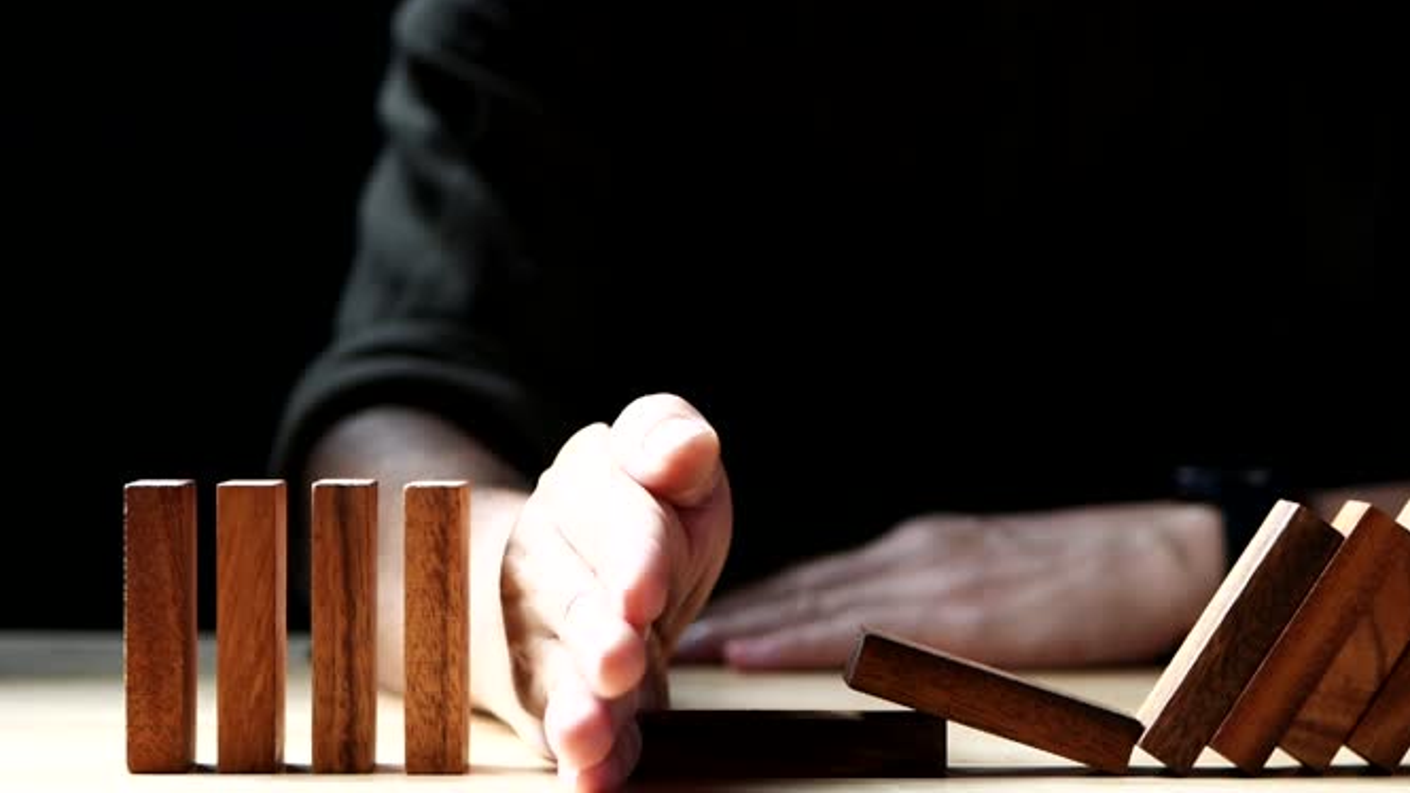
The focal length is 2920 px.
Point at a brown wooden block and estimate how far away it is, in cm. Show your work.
Location: (789, 745)
Endpoints: (641, 747), (944, 745)
Size in the image = √((944 - 641)² + (747 - 745)²) = 303 px
Real size ≈ 7.4 cm
Distance = focal length · real size / size in the image = 2920 · 7.4 / 303 = 71.3 cm
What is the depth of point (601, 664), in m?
0.647
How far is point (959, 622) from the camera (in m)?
0.996
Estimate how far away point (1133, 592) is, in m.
0.991
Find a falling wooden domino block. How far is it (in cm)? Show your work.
Location: (991, 700)
Endpoints: (851, 654), (1133, 747)
Size in the image = √((1133 - 851)² + (747 - 654)²) = 297 px
Real size ≈ 7.2 cm
Distance = focal length · real size / size in the image = 2920 · 7.2 / 297 = 70.8 cm
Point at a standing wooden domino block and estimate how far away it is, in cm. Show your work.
Location: (160, 626)
Endpoints: (160, 772), (162, 482)
Size in the image = √((162 - 160)² + (772 - 482)²) = 290 px
Real size ≈ 7.0 cm
Distance = focal length · real size / size in the image = 2920 · 7.0 / 290 = 70.5 cm
